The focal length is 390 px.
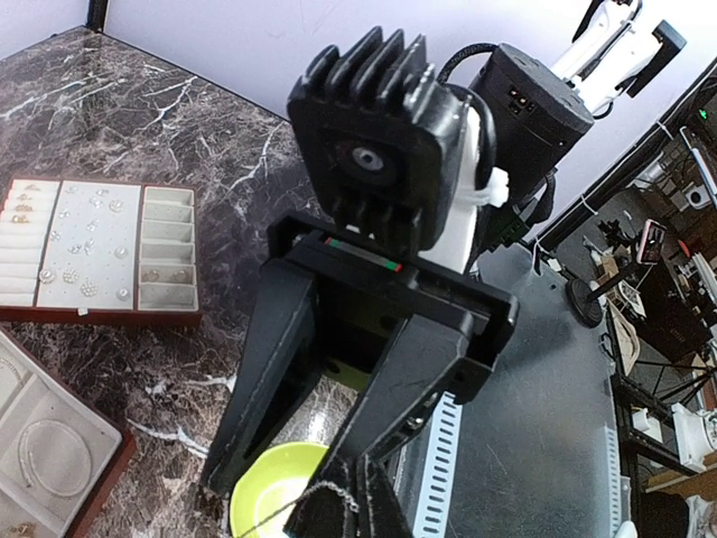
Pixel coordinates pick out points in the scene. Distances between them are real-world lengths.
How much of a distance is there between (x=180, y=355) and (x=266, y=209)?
0.213 m

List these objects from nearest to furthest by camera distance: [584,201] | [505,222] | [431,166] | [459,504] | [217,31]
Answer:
[431,166] → [505,222] → [459,504] → [217,31] → [584,201]

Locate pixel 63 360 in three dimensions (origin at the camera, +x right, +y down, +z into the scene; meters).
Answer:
(-0.235, 0.074, 0.250)

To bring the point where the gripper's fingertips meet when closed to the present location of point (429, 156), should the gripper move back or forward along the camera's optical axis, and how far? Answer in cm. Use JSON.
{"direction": "back", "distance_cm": 2.4}

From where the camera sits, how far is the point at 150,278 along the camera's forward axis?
0.309m

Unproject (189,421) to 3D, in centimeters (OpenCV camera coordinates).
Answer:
(-12.9, 12.3, 27.7)

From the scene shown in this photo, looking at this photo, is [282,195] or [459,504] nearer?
[459,504]

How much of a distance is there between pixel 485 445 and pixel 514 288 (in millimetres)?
299

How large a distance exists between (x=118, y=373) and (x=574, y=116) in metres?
0.348

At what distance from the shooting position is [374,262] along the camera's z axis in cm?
13.6

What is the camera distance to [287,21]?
0.536m

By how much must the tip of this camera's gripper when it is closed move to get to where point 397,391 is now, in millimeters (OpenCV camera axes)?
(11, -19, 14)

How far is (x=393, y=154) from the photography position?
0.239 ft

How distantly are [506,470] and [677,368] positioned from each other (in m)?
3.525

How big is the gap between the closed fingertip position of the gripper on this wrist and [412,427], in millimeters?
52

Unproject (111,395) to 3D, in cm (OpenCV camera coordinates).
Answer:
(-19.0, 10.0, 25.7)

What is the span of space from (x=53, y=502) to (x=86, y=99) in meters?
0.491

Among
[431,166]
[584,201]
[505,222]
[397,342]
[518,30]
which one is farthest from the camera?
[584,201]

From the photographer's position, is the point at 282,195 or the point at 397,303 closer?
the point at 397,303

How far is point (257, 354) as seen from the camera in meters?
0.115

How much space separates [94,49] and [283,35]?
33.3cm

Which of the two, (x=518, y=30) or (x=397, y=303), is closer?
(x=397, y=303)

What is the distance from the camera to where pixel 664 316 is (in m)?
2.425

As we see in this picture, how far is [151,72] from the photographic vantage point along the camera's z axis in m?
0.508

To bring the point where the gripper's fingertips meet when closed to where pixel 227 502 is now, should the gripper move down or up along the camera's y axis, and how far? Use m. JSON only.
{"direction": "down", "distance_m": 0.127}

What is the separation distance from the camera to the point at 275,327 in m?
0.119

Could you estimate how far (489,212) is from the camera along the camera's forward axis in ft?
0.650
